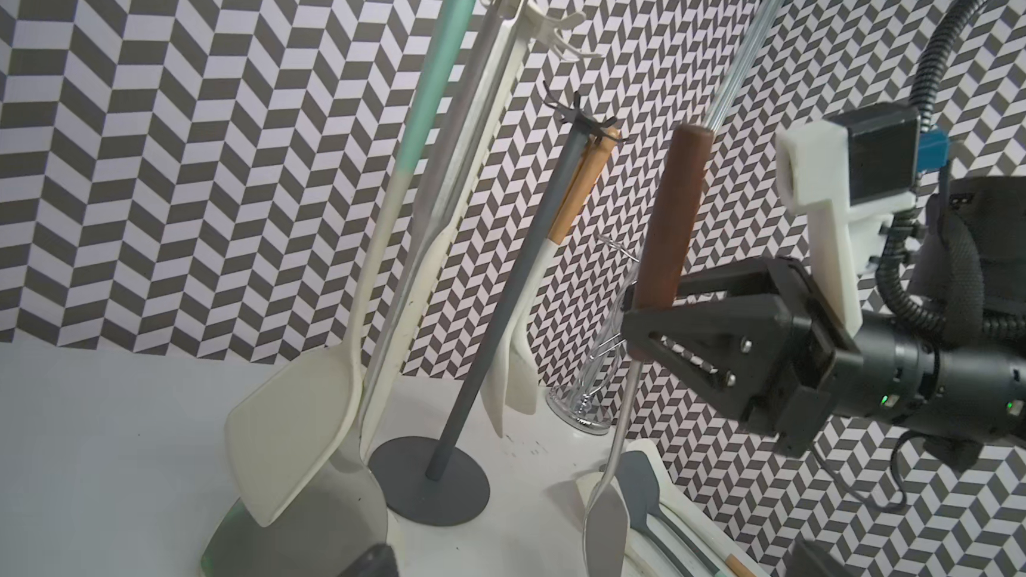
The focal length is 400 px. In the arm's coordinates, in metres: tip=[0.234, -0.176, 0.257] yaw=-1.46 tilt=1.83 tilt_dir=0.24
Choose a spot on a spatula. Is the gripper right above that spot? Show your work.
Spatula: at (290, 422)
Going straight down, the gripper lands: below the picture
Gap right in the picture ~ -0.147 m
Gap up in the picture ~ 0.155 m
Picture right, in the arm's axes = (cos(yaw), sin(yaw)) = (cos(-1.46), sin(-1.46)) = (0.111, -0.994)
Picture up, in the arm's axes = (-sin(yaw), cos(yaw)) = (0.994, 0.111)
Move = gap right * picture right + gap up * picture up = -0.147 * (0.111, -0.994) + 0.155 * (0.994, 0.111) = (0.138, 0.163) m
Goal = tip + move = (0.234, -0.176) + (0.138, 0.163) = (0.372, -0.013) m
Distance to move = sqrt(0.138**2 + 0.163**2) = 0.214 m
Lined up (within 0.02 m)? 0.214 >= 0.02, so no
